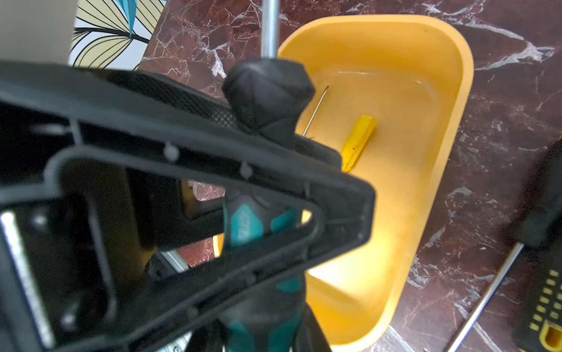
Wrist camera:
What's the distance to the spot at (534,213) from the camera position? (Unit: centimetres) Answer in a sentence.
It's roughly 19 centimetres from the lens.
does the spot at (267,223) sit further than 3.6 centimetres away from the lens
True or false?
True.
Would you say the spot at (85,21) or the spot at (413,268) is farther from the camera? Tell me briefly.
Looks like the spot at (85,21).
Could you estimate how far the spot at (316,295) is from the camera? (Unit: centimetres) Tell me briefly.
25 centimetres.
